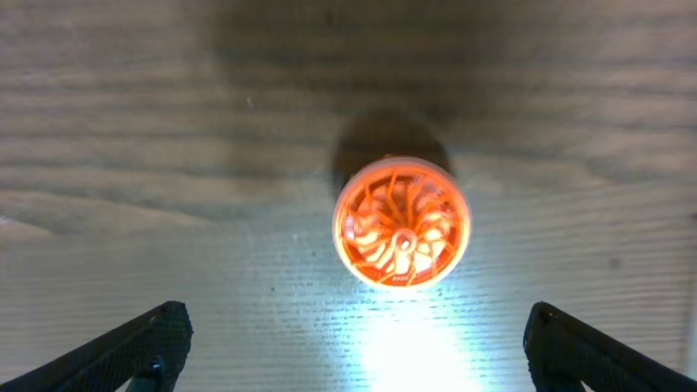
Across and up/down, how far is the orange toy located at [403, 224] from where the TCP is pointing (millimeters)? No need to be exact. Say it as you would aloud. Twenty millimetres to the right and six millimetres up.
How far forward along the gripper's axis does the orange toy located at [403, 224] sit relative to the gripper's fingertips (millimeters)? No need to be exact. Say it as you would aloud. Forty-one millimetres.
